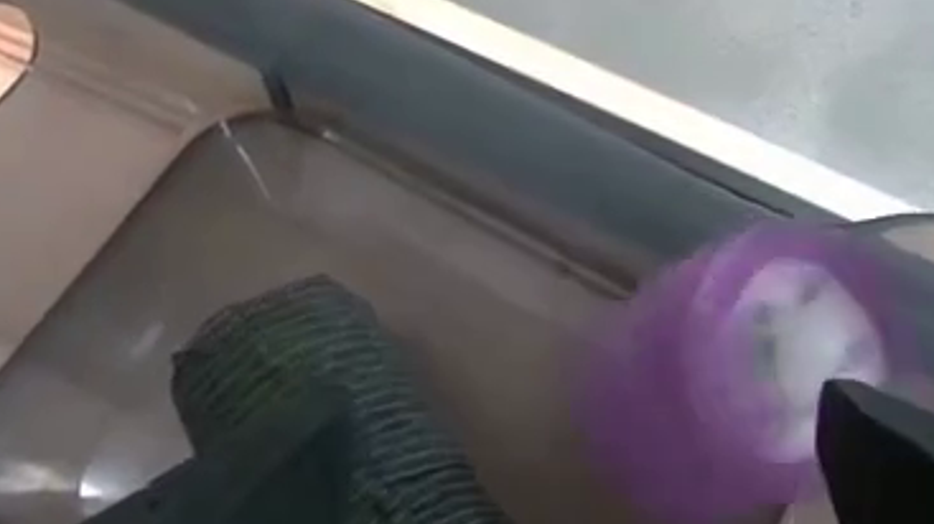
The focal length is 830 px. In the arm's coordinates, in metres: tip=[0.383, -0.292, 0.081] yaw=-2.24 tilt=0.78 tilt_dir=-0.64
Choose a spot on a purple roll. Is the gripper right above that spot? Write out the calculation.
Purple roll: at (724, 372)
Spot straight below the gripper: (580, 509)
Gap right in the picture ≈ 0.023 m
Gap up in the picture ≈ 0.016 m
Picture right, in the arm's axes = (cos(yaw), sin(yaw)) = (cos(-2.24), sin(-2.24)) = (-0.620, -0.784)
Picture up, in the arm's axes = (-sin(yaw), cos(yaw)) = (0.784, -0.620)
Move = gap right · picture right + gap up · picture up = 0.023 · (-0.620, -0.784) + 0.016 · (0.784, -0.620) = (-0.002, -0.028) m
New position = tip + move = (0.383, -0.292) + (-0.002, -0.028) = (0.381, -0.320) m
Length of the move = √((-0.002)² + (-0.028)²) = 0.028 m
Lined up (within 0.02 m)? 0.028 ≥ 0.02, so no
